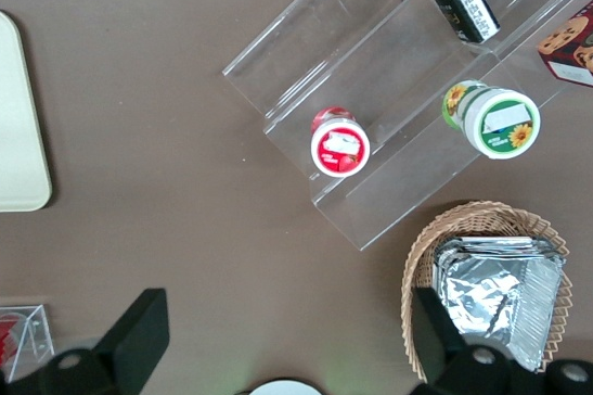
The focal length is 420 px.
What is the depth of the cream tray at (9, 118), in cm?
56.4
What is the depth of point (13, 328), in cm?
59.1
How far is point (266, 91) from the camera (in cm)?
54.5
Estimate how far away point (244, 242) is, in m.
0.606
